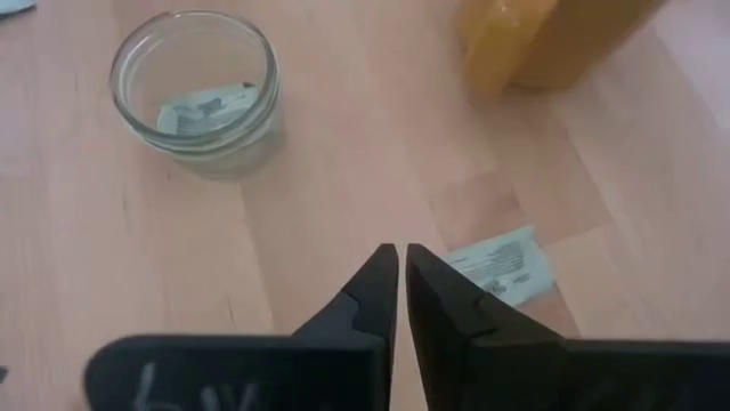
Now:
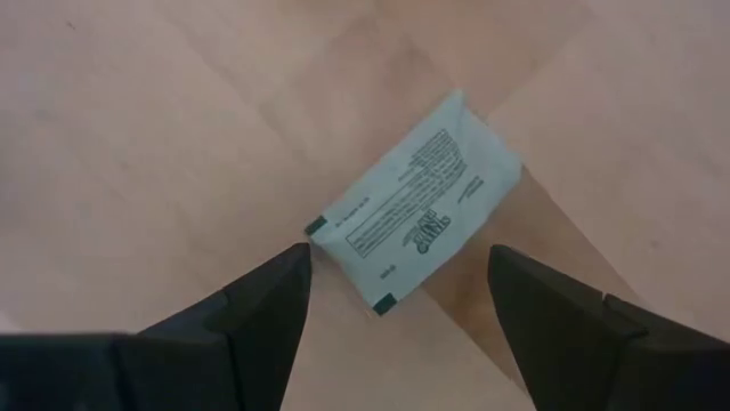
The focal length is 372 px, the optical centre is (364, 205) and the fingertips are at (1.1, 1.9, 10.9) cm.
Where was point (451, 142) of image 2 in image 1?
[519, 248]
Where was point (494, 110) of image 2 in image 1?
[548, 244]
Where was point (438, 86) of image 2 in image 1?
[521, 219]
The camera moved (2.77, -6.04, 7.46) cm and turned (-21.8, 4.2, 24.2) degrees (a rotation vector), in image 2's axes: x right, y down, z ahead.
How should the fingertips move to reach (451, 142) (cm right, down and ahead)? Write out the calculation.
Match in image 1: (519, 248)
Lens distortion: small
Without the rotation = (519, 248) rotated by (21.8, -4.2, -24.2) degrees = (470, 43)
Disparity in y = 43 − 142 = -99 px
Pixels from centre = 43 − 205 = -162 px
Depth = (focal length × move down − pixels from centre × move ahead) / disparity = (372 × (-6.04) − (-162) × 7.46) / (-99) = (-2246.88 − (-1208.52)) / (-99) = -1038.36 / (-99) = 10.5 cm
Right of the camera = (x − centre x) × depth / focal length = (451 − 364) × 10.5 / 372 = 2.5 cm
Down from the camera = (y − centre y) × depth / focal length = (142 − 205) × 10.5 / 372 = -1.8 cm
Offset = (right, down, depth) − fingertips = (2.5, -1.8, 10.5) − (1.1, 1.9, 10.9) = (1.4, -3.7, -0.4) cm
Between the fingers? no
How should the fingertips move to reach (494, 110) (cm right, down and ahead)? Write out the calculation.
Match in image 1: (548, 244)
Lens distortion: small
Without the rotation = (548, 244) rotated by (21.8, -4.2, -24.2) degrees = (497, 27)
Disparity in y = 27 − 110 = -83 px
Pixels from centre = 27 − 205 = -178 px
Depth = (focal length × move down − pixels from centre × move ahead) / disparity = (372 × (-6.04) − (-178) × 7.46) / (-83) = (-2246.88 − (-1327.88)) / (-83) = -919 / (-83) = 11.1 cm
Right of the camera = (x − centre x) × depth / focal length = (494 − 364) × 11.1 / 372 = 3.9 cm
Down from the camera = (y − centre y) × depth / focal length = (110 − 205) × 11.1 / 372 = -2.8 cm
Offset = (right, down, depth) − fingertips = (3.9, -2.8, 11.1) − (1.1, 1.9, 10.9) = (2.8, -4.7, 0.2) cm
Between the fingers? no
